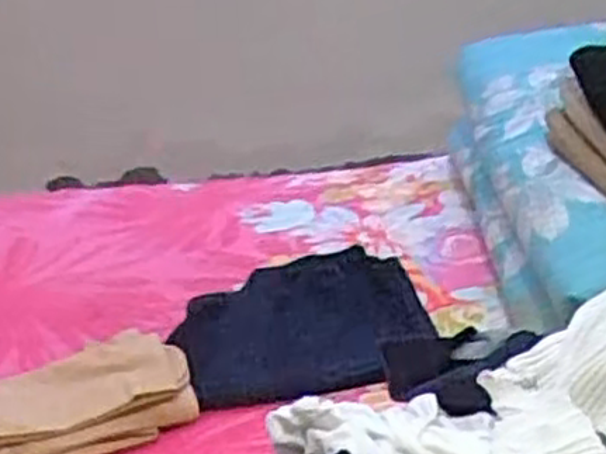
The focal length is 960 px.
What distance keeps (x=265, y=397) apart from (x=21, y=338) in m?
0.31

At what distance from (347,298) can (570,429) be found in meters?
0.42

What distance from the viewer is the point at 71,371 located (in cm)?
97.3

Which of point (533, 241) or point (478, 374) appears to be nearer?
point (478, 374)

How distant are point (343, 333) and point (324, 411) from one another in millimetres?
293

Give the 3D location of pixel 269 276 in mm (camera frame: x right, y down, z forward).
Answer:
(-39, 58, 1132)

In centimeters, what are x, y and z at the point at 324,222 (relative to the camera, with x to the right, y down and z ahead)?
(2.9, -0.6, 131.0)

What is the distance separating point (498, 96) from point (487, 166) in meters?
0.12

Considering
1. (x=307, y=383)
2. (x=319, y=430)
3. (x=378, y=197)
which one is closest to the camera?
(x=319, y=430)

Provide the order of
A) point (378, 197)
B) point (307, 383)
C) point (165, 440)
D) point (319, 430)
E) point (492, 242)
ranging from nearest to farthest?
point (319, 430)
point (165, 440)
point (307, 383)
point (492, 242)
point (378, 197)

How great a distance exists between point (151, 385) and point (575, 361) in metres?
0.41

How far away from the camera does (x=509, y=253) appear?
109.8cm

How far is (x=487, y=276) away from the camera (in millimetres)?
1159

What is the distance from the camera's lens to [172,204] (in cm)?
139.0

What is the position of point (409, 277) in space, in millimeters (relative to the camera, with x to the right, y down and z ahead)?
(128, 61, 1148)

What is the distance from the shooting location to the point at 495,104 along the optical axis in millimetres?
1246

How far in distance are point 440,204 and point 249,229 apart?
10.61 inches

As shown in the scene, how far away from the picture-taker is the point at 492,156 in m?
1.18

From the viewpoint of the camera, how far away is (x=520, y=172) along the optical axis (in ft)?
3.61

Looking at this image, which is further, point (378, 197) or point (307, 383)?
point (378, 197)

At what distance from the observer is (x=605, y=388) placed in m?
0.73

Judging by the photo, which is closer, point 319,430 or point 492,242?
point 319,430

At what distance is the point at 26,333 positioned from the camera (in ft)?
3.63
